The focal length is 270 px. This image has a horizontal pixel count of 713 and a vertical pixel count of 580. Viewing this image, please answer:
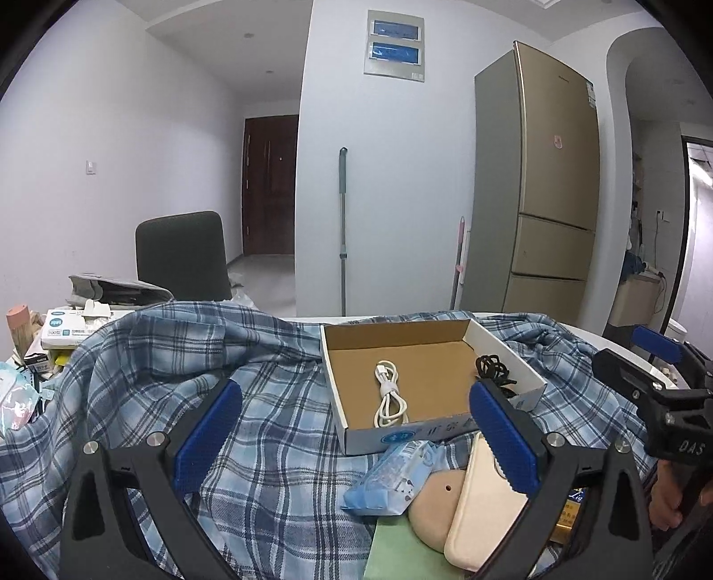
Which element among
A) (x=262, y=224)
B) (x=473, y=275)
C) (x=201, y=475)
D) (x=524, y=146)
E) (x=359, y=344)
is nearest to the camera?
(x=201, y=475)

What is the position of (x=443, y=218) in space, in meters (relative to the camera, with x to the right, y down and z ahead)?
(0.468, -0.445, 1.382)

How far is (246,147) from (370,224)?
329.4 centimetres

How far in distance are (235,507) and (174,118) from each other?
2.76m

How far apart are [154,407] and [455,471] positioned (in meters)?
0.29

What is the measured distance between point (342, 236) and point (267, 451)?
1256 mm

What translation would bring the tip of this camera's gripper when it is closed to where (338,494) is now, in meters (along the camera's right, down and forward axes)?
(-0.014, 0.111, 0.039)

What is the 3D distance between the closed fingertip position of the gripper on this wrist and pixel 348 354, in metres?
0.24

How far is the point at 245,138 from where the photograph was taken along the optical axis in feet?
11.07

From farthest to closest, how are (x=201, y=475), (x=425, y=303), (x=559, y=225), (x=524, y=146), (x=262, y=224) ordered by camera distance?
(x=262, y=224)
(x=425, y=303)
(x=559, y=225)
(x=524, y=146)
(x=201, y=475)

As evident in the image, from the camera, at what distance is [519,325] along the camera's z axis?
429 millimetres

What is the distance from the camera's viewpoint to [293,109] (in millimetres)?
3229

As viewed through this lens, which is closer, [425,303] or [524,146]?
[524,146]

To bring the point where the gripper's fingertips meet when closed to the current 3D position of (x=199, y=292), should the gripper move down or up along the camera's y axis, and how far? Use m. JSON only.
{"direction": "up", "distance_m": 0.071}

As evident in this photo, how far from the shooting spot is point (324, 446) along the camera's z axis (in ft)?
0.75

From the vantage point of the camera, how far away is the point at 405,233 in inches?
55.25

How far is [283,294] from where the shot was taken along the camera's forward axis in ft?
8.97

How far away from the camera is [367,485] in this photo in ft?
0.52

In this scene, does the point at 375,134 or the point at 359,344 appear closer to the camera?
the point at 359,344

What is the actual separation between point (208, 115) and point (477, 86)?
2.74 m

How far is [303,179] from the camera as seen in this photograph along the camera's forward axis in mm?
1273

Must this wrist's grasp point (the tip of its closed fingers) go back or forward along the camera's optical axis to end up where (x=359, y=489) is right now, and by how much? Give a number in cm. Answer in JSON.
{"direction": "forward", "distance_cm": 2.7}

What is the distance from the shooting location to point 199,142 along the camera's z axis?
2.19 metres

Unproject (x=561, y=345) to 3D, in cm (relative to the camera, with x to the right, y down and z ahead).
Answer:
(31.3, 6.7, 32.8)

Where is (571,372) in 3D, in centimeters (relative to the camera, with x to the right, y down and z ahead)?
(31.3, 10.4, 29.7)

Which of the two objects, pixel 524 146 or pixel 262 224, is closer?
pixel 524 146

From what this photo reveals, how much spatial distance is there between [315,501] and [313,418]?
0.11 metres
